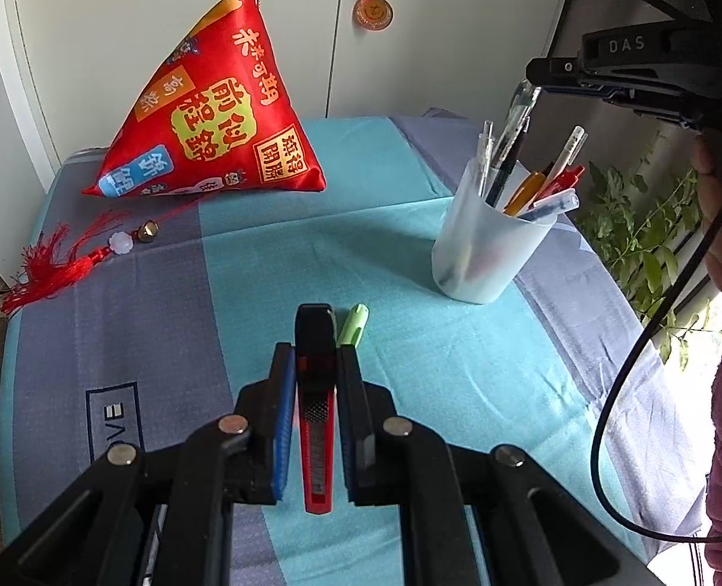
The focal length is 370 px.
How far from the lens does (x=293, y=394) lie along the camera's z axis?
99 millimetres

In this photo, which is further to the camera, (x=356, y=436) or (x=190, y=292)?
(x=190, y=292)

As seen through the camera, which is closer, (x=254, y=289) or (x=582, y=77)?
(x=582, y=77)

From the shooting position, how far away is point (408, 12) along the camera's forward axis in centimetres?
49.8

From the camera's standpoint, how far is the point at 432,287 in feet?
0.963

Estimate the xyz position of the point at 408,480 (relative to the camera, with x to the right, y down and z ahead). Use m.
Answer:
(0.011, 0.039, 0.068)

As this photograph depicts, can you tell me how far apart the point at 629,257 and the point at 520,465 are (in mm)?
695

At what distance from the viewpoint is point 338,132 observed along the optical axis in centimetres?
40.7

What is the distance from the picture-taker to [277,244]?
28.7 cm

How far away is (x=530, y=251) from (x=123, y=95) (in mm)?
611

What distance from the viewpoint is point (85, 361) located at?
196mm

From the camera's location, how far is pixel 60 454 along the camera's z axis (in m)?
0.155

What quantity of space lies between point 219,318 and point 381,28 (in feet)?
1.772

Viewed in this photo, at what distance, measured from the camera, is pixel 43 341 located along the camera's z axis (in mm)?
192

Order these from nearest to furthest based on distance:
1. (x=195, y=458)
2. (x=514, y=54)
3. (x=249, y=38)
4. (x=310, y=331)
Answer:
(x=195, y=458)
(x=310, y=331)
(x=249, y=38)
(x=514, y=54)

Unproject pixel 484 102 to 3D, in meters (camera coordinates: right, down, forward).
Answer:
(0.301, -0.434, 0.732)

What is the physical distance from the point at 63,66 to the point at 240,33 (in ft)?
1.354

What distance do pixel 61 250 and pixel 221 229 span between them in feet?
0.504

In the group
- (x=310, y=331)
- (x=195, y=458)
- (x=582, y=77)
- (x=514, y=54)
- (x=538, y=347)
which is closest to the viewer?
(x=195, y=458)

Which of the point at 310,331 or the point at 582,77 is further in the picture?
the point at 582,77

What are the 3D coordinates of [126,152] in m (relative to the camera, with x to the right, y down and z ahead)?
(-0.164, -0.098, 0.204)

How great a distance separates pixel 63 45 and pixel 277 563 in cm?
67.3

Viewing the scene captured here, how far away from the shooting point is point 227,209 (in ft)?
0.987
